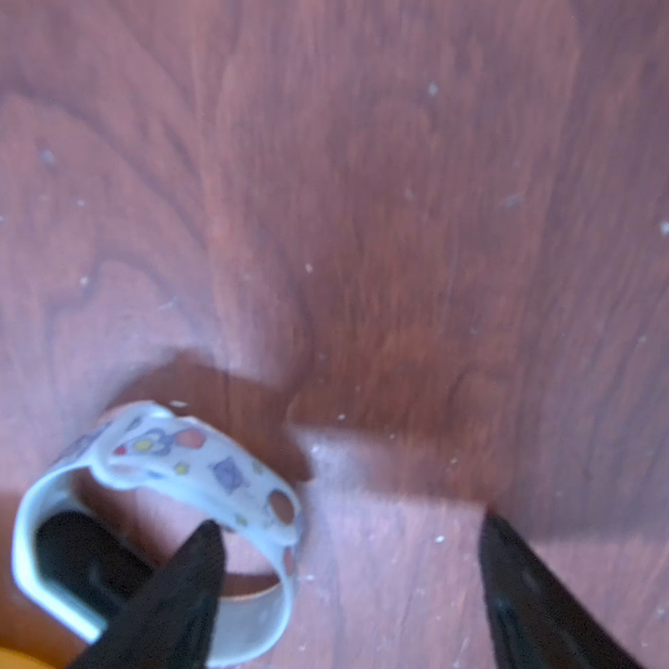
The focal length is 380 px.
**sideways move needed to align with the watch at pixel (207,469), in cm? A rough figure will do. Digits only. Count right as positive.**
-3

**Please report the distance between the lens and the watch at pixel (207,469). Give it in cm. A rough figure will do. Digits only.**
8

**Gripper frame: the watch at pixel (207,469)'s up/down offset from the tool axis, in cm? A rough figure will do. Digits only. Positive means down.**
-3

